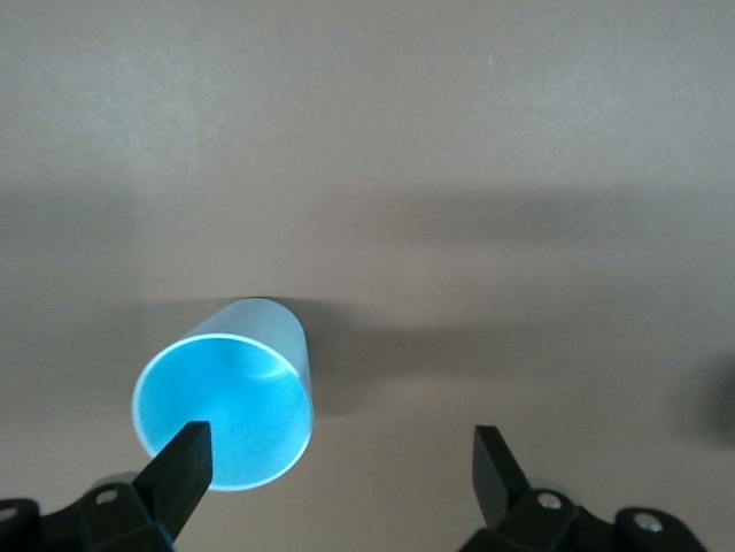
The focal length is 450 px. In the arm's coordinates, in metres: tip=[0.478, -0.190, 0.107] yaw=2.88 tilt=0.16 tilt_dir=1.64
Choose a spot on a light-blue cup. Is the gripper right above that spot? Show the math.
Light-blue cup: at (236, 374)
Going straight down, the gripper lands at: (344, 337)
Gap right in the picture ≈ -0.067 m
Gap up in the picture ≈ -0.019 m
Picture right, in the arm's axes = (cos(yaw), sin(yaw)) = (cos(2.88), sin(2.88)) = (-0.966, 0.259)
Picture up, in the arm's axes = (-sin(yaw), cos(yaw)) = (-0.259, -0.966)
Move = gap right * picture right + gap up * picture up = -0.067 * (-0.966, 0.259) + (-0.019) * (-0.259, -0.966) = (0.070, 0.001) m
Target = tip + move = (0.478, -0.190) + (0.070, 0.001) = (0.548, -0.189) m
Distance to move = sqrt(0.070^2 + 0.001^2) = 0.070 m
Lined up (within 0.02 m)? 0.070 >= 0.02, so no
